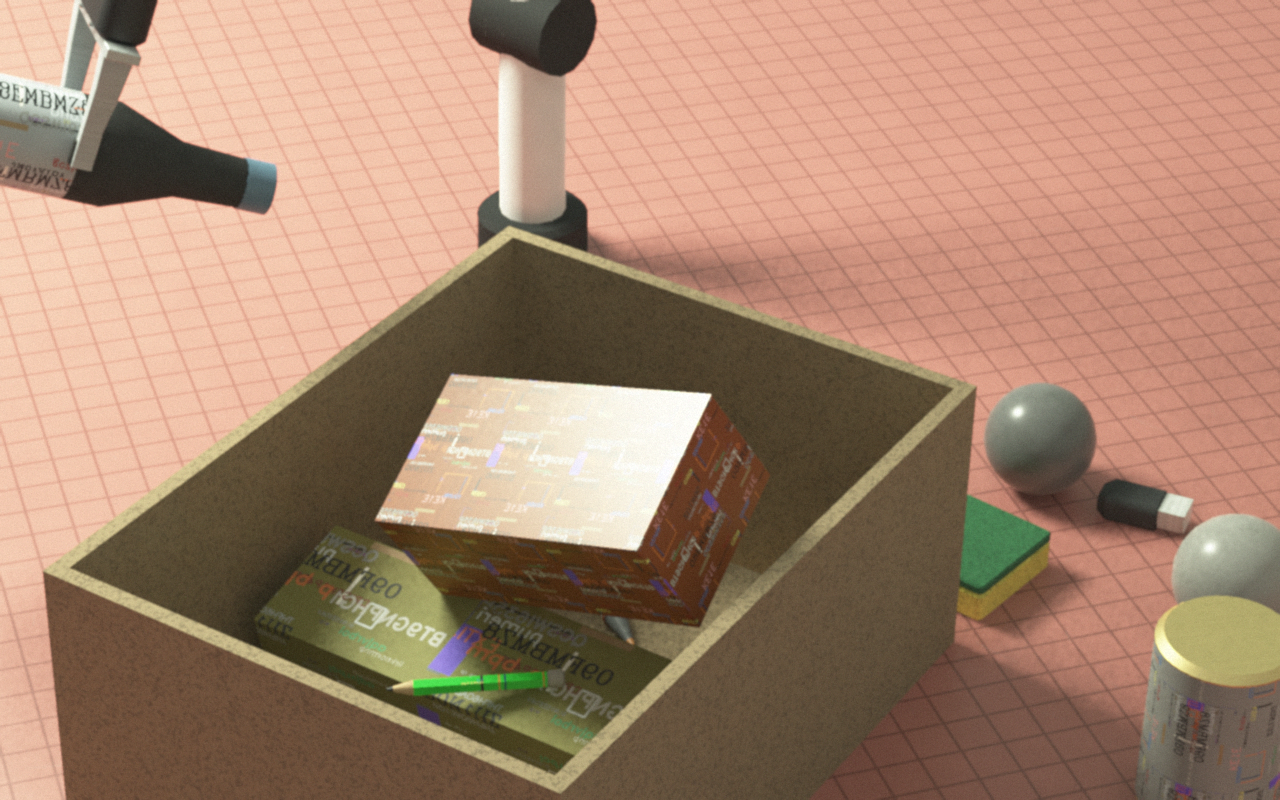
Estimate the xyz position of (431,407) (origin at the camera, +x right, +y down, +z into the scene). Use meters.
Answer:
(-0.117, 0.004, 1.829)

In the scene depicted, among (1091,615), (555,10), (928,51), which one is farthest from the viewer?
(928,51)

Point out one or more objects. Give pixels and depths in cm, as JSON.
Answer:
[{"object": "bottle", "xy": [121, 156], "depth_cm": 177.8}]

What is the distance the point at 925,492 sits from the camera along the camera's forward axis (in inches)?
67.37

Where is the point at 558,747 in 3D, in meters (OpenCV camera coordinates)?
(-0.040, 0.172, 1.617)

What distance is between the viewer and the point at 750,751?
1.616m

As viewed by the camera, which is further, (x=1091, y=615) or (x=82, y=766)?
(x=1091, y=615)

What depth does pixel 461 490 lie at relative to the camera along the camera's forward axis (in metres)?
1.637

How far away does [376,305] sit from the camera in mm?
2108

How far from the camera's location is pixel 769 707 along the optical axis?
63.74 inches

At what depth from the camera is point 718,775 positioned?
1.590 meters

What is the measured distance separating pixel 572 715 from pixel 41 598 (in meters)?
0.371

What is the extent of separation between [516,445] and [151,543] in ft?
0.620

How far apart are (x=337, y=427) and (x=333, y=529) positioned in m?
0.055

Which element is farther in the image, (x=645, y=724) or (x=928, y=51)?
(x=928, y=51)

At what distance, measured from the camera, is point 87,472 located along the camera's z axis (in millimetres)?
1944

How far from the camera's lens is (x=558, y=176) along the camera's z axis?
212.2 centimetres

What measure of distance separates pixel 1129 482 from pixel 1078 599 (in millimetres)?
102
